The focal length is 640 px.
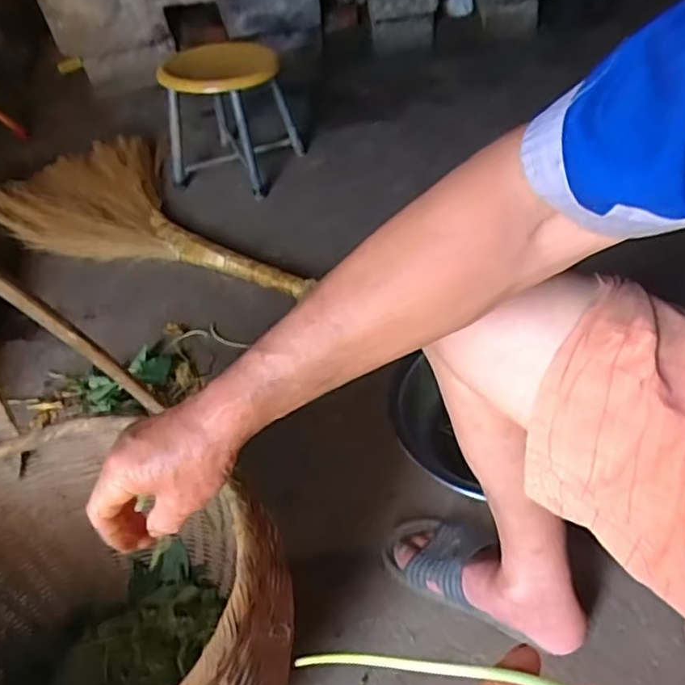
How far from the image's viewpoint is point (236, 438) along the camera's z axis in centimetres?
41.8

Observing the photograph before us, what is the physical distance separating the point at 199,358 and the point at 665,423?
2.878 feet

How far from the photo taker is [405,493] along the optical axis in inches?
35.16

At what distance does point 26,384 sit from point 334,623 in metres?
0.759

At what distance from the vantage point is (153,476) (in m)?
0.423

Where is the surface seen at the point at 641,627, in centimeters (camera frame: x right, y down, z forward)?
(36.0, 34.3, 74.2)

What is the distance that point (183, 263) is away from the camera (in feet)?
4.551

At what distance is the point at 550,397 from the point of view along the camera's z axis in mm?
474

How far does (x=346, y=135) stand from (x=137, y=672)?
1430 mm

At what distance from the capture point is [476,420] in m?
0.571

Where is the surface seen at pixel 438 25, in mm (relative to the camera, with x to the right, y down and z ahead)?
(337, -1112, 2212)

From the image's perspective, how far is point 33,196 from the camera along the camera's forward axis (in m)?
1.556

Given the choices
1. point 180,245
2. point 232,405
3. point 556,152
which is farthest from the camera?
point 180,245

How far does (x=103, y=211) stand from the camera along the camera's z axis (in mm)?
1528

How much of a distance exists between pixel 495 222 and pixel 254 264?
988 millimetres

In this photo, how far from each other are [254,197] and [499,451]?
3.872 feet

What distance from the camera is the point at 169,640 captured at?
0.727 m

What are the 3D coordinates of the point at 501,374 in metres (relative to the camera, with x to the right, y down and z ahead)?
(0.123, 0.025, 0.486)

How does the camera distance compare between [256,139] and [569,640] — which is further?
[256,139]

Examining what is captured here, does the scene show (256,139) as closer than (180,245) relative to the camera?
No

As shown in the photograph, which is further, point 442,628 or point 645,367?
point 442,628

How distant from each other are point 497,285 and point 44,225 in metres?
1.409

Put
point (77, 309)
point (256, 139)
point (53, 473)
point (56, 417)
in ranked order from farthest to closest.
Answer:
point (256, 139) → point (77, 309) → point (56, 417) → point (53, 473)
